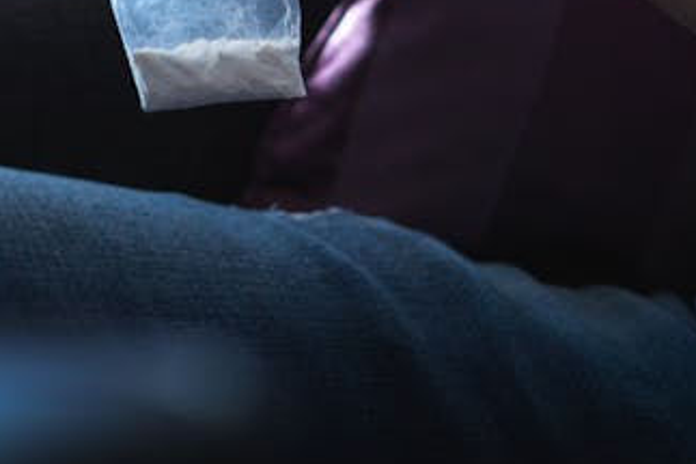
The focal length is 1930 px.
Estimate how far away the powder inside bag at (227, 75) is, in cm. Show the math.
Opposite edges: (133, 78), (300, 63)
True span ~ 7.6 cm
Span in the image = sqrt((300 - 133)**2 + (78 - 63)**2) = 168 px
Distance = focal length * true span / span in the image = 1930 * 7.6 / 168 = 87.3 cm
